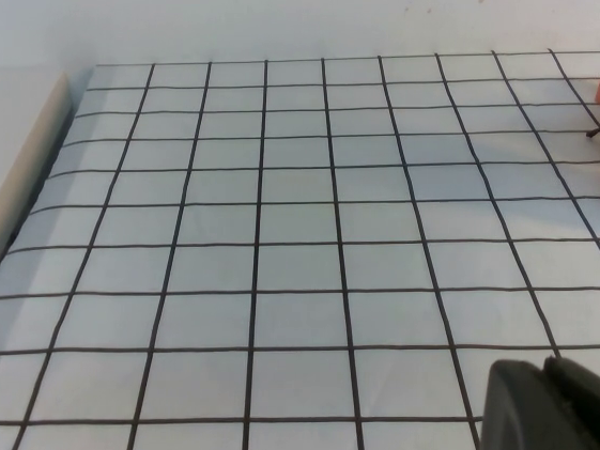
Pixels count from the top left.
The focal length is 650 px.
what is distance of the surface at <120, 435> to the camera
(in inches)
11.4 inches

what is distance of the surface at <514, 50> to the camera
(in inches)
23.6 inches

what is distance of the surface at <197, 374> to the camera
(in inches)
12.5 inches

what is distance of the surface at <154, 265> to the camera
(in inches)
15.0 inches

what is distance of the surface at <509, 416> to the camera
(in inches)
3.9 inches

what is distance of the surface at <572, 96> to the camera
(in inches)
21.1 inches

